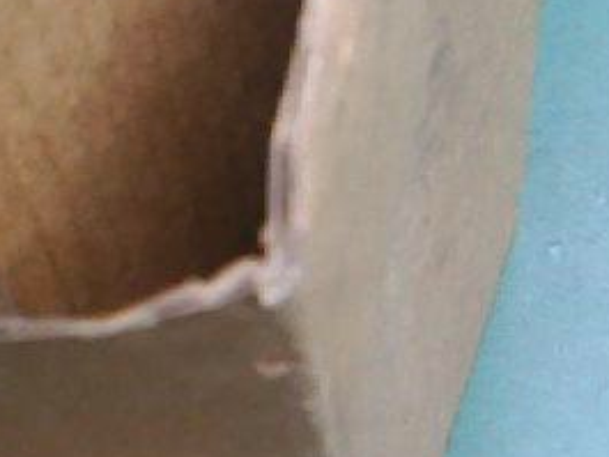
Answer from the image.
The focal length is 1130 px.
[request] What's the z-distance of the surface at (545, 400) from the camera?
[reply] 25.2 centimetres.
[request] I need to know: is the surface at (584, 3) over 17 centimetres from the camera?
[reply] Yes.
[request] How far into the scene is the surface at (607, 249), counting from the camera?
[reply] 26.8 centimetres.
[request] How far back from the lens is the surface at (474, 437)?
[reply] 25.0 centimetres.
[request] Estimate the camera's range to the surface at (568, 230).
[reply] 27.1 centimetres.
